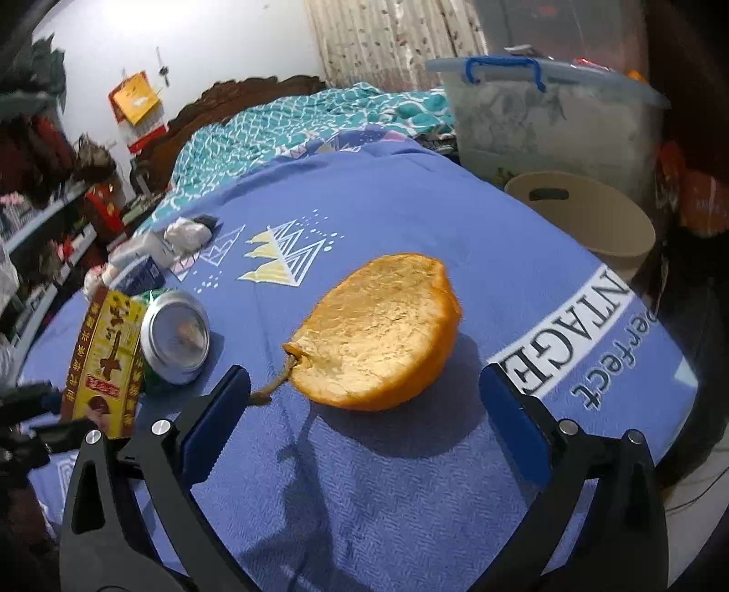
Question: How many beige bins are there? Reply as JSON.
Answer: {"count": 1}

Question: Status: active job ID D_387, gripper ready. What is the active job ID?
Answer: The active job ID is D_387.

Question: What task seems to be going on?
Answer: Picking up the orange peel

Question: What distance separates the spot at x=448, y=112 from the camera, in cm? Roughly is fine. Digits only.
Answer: 64

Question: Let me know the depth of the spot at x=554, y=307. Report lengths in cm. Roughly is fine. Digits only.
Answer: 15

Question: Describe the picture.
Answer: A gripper with two dark fingers reaches toward a hollow piece of orange peel on a blue printed cloth, with a can, a yellow and red box and other clutter around a bedroom.

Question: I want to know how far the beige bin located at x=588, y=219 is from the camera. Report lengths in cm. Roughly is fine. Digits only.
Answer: 32

